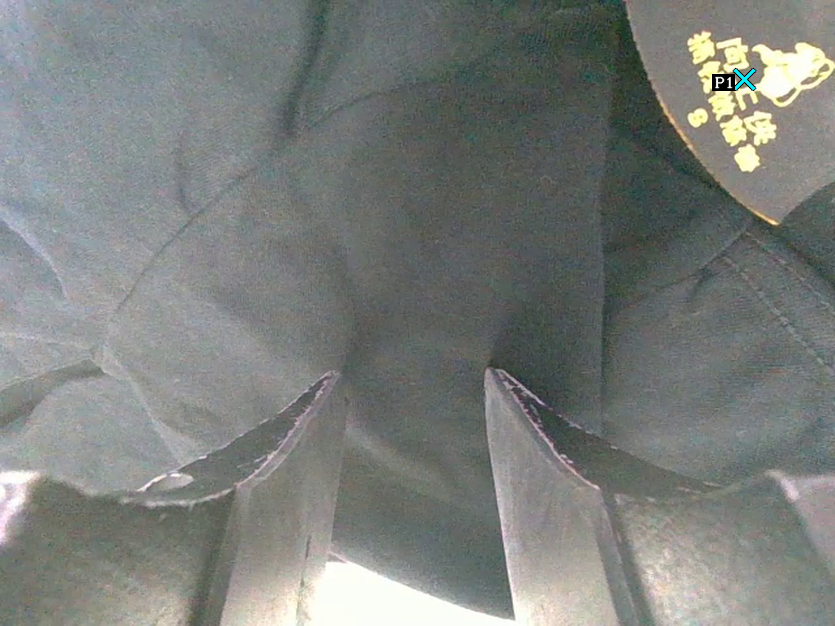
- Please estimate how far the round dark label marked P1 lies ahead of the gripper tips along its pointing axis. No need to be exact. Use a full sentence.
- Measured along the approach axis, the fingertips are short of the round dark label marked P1 by 7mm.
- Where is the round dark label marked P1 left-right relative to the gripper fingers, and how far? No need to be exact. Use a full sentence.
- In the left-right direction, the round dark label marked P1 is displaced from the claw by 58mm right.
